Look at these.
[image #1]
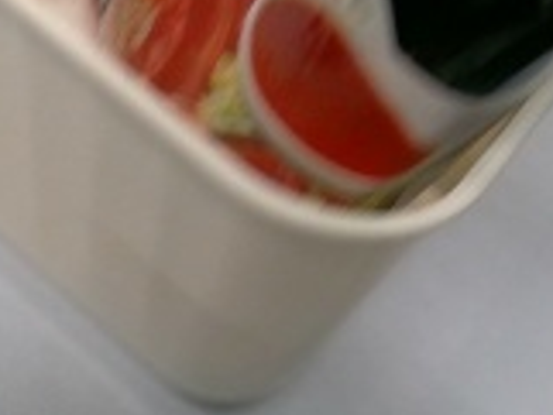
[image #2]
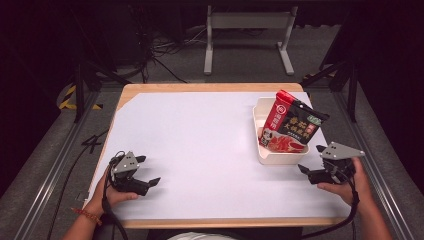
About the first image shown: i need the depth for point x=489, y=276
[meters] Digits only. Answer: 0.226
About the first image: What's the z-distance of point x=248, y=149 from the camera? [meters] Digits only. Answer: 0.133
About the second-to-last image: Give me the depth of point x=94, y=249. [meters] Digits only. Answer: 0.143
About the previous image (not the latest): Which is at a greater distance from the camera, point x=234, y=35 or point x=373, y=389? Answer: point x=373, y=389
